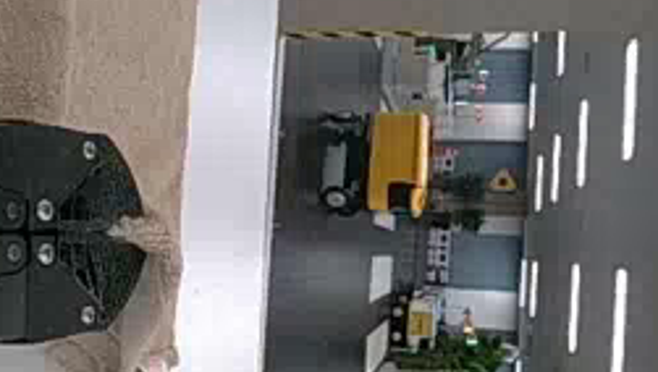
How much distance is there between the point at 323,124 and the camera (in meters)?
4.254

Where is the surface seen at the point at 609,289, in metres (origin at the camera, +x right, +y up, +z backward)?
(3.212, -1.186, -6.383)

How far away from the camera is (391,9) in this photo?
2.606 m

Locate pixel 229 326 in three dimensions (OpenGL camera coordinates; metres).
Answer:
(-0.099, -0.140, -0.560)

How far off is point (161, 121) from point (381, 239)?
7123 millimetres

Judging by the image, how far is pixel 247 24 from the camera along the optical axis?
59.4cm

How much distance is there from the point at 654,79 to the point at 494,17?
3.611 metres

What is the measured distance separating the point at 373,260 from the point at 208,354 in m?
6.465

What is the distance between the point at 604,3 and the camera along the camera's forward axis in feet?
7.908

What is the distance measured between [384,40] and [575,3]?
4543mm

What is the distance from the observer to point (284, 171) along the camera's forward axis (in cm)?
339.6

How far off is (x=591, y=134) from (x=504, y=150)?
6.120 m

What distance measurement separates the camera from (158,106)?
1.364ft

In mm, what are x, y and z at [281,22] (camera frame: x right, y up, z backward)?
(-230, 796, -2845)

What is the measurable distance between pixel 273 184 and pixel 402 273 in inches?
282.60

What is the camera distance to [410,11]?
261.2 cm

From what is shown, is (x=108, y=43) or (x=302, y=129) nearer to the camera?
(x=108, y=43)

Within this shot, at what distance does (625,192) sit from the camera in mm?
6066

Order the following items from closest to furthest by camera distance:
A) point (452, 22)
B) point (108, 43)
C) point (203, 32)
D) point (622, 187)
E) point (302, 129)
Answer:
point (108, 43) < point (203, 32) < point (452, 22) < point (302, 129) < point (622, 187)

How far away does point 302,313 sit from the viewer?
3.913 metres

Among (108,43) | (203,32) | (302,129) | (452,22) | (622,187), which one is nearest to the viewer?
(108,43)

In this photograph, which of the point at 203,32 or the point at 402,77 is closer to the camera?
the point at 203,32

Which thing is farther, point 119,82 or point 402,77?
point 402,77
